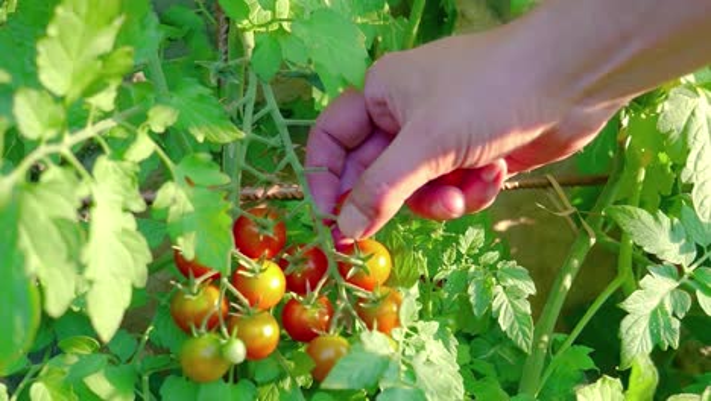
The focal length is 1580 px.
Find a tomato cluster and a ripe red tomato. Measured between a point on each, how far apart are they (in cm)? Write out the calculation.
Tomato cluster: pixel (268, 295), depth ≈ 72.0 cm
Ripe red tomato: pixel (198, 309), depth ≈ 72.0 cm
Difference in the image plane ≈ 3.2 cm
Depth difference = 72.0 − 72.0 = 0.0 cm
Total distance = √(difference in the image plane² + depth difference²) = √(3.2² + 0.0²) = 3.2 cm
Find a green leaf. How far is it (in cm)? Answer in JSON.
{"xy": [114, 245], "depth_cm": 59.0}
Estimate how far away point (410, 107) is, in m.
0.722
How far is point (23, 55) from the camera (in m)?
0.733
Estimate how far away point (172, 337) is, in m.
0.775
